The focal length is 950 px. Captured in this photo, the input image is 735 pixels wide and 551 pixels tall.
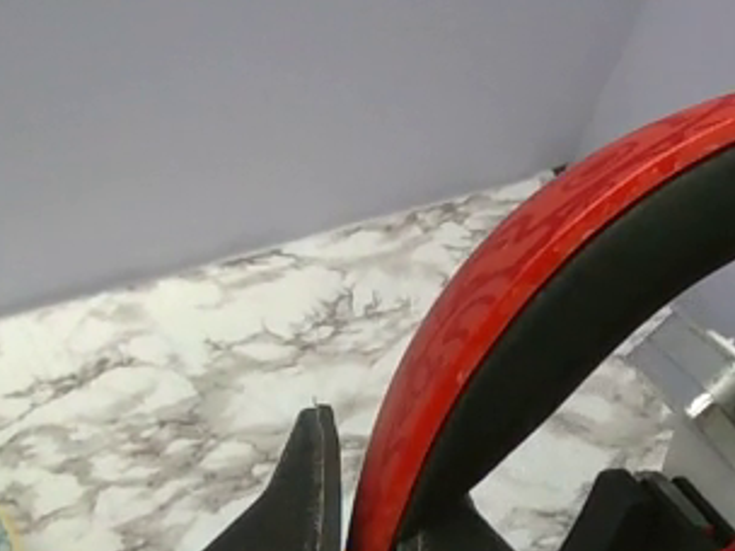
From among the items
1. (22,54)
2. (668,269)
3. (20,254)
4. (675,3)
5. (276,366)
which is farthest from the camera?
(675,3)

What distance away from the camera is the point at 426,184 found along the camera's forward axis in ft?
3.247

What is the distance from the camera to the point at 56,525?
0.674 metres

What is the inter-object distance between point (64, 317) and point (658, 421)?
53.5cm

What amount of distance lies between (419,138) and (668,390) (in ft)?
2.169

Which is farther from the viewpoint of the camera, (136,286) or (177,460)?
(136,286)

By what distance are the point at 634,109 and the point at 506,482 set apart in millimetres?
460

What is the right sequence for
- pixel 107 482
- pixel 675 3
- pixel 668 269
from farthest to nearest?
pixel 675 3
pixel 107 482
pixel 668 269

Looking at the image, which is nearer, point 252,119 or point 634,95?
point 252,119

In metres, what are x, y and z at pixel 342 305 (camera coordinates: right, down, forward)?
(-0.022, 0.029, 0.878)

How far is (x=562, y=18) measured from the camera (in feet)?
2.990

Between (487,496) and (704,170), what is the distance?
0.700 m

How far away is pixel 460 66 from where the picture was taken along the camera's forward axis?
2.902 feet

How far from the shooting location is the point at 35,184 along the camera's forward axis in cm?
72.0

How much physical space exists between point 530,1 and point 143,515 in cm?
55.6

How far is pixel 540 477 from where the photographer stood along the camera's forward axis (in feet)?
2.594

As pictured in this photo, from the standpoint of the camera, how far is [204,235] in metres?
0.861

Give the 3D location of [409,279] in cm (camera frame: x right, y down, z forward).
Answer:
(4.2, 0.4, 92.3)

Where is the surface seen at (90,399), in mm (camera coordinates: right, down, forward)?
(-215, 98, 753)

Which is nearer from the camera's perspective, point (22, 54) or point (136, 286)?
point (22, 54)

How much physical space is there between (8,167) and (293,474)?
63.7 cm

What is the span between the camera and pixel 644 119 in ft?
3.318

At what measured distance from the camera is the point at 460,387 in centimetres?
9.6
